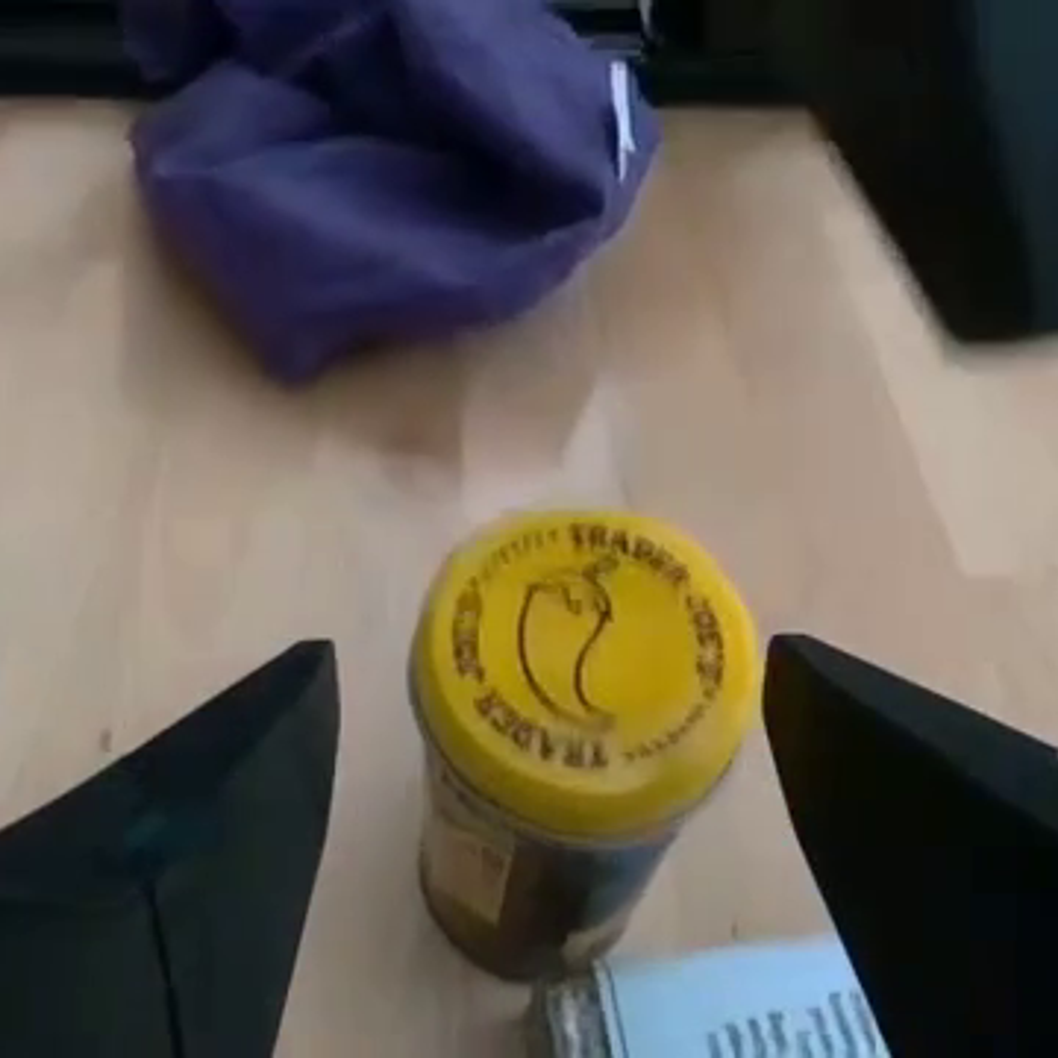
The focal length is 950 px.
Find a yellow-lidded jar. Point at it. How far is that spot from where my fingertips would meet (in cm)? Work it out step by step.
Where the fingertips would meet: pixel (545, 681), depth ≈ 10.9 cm
Yellow-lidded jar: pixel (586, 645), depth ≈ 13.4 cm
Forward = object depth − fingertip depth = 13.4 − 10.9 = 2.5 cm
Right of the fingertips ≈ 0.8 cm
Down from the fingertips ≈ -0.1 cm
Straight-line distance = √(forward² + right² + down²) = √(2.5² + 0.8² + (-0.1)²) = 2.6 cm
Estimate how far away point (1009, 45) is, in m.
0.062
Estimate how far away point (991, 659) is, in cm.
26.3
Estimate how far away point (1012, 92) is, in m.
0.063
